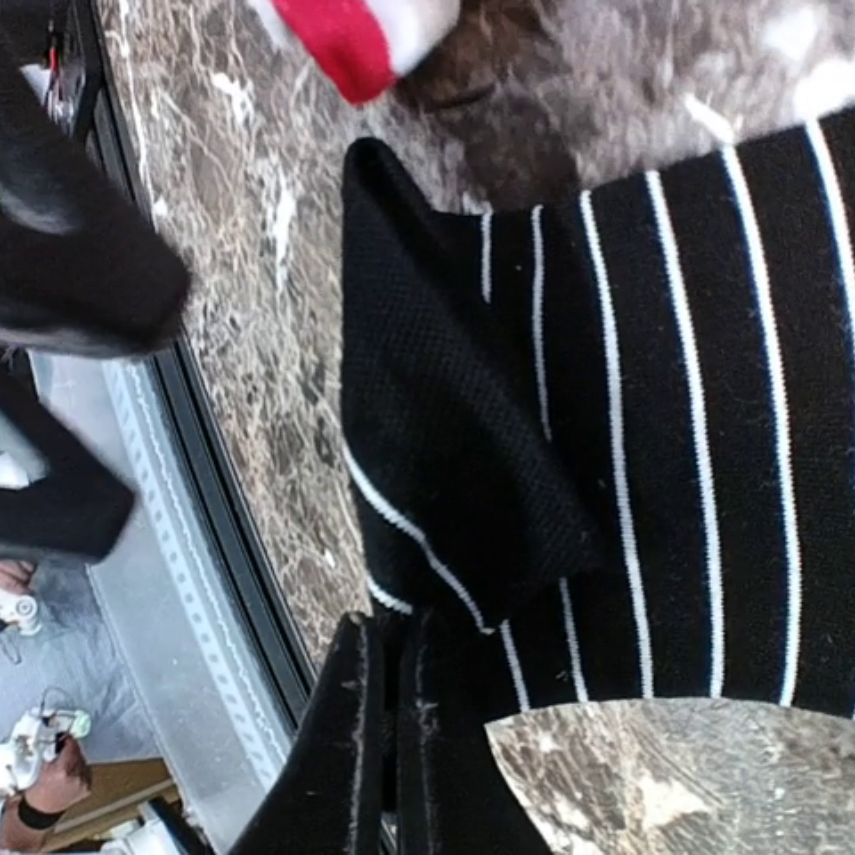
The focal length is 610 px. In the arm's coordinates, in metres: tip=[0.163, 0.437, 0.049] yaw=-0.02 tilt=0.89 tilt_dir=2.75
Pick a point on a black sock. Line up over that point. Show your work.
Black sock: pixel (537, 440)
Where the gripper would land: (457, 612)
Offset right in the image ≈ 0.007 m
Offset up in the image ≈ 0.028 m
Image right, in the arm's axes = (cos(yaw), sin(yaw)) = (cos(-0.02), sin(-0.02)) = (1.000, -0.020)
Image up, in the arm's axes = (-sin(yaw), cos(yaw)) = (0.020, 1.000)
Move = offset right × image right + offset up × image up = 0.007 × (1.000, -0.020) + 0.028 × (0.020, 1.000) = (0.008, 0.028) m
Target = tip + move = (0.163, 0.437) + (0.008, 0.028) = (0.171, 0.465) m
Length of the move = √(0.008² + 0.028²) = 0.029 m
Lined up before moving (within 0.02 m)? 0.029 ≥ 0.02, so no
